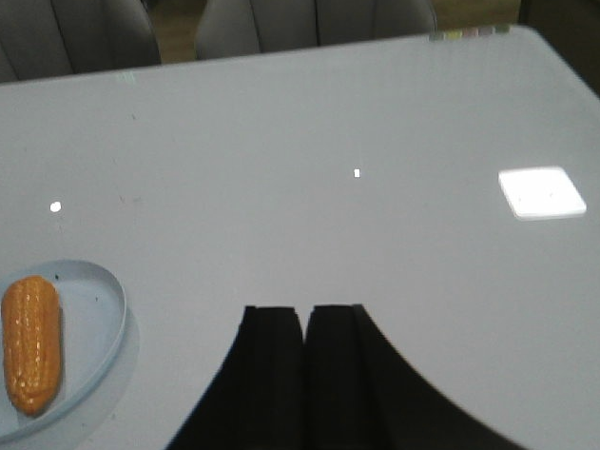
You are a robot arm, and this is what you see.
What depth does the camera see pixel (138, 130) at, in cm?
71.3 centimeters
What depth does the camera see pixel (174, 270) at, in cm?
48.6 centimeters
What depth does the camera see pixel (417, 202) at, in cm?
52.4 centimeters
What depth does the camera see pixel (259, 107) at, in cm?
72.5 centimeters
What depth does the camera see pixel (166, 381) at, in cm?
39.2 centimeters
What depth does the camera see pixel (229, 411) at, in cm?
7.4 centimeters
